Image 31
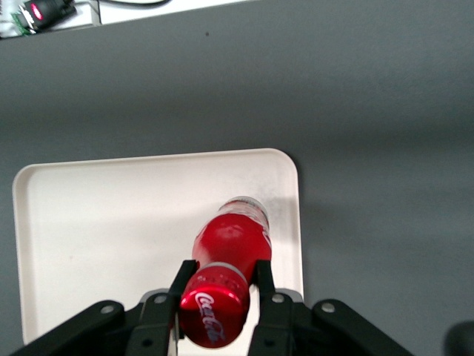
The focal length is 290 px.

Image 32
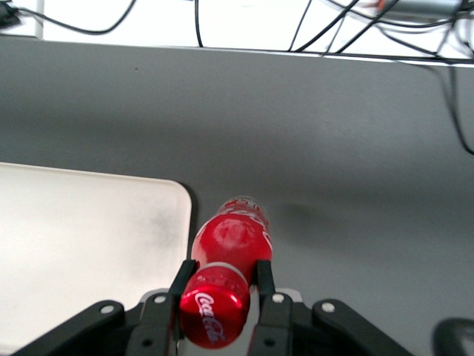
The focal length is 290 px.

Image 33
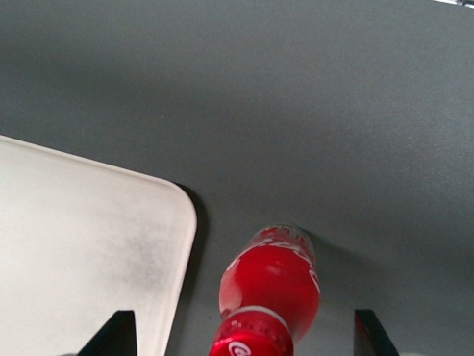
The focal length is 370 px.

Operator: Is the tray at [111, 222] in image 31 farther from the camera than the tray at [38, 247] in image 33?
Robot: yep
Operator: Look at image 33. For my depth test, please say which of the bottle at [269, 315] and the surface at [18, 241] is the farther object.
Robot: the surface at [18, 241]
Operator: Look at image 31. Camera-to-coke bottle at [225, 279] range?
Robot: 12 centimetres
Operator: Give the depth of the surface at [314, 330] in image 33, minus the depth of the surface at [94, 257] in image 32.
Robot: -12 centimetres
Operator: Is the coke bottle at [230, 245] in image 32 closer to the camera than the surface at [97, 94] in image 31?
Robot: yep
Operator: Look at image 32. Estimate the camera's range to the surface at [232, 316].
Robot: 11 centimetres
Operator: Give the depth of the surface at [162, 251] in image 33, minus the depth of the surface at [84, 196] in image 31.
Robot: -8 centimetres
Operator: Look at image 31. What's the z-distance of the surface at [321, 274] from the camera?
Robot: 34 centimetres
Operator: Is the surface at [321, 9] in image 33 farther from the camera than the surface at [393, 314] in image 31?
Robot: nope
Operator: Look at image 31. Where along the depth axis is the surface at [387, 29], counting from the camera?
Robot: 32 centimetres
